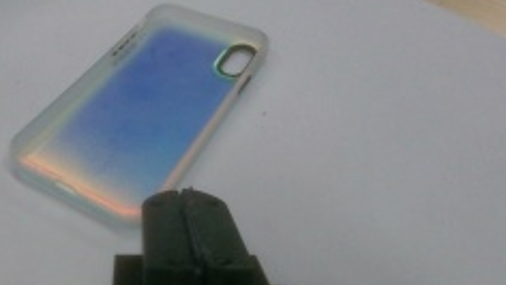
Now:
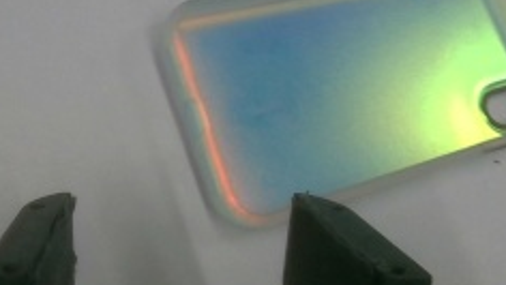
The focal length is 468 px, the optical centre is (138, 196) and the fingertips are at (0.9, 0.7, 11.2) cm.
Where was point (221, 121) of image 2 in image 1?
[83, 180]
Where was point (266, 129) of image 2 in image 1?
[114, 166]
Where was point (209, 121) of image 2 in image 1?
[75, 184]
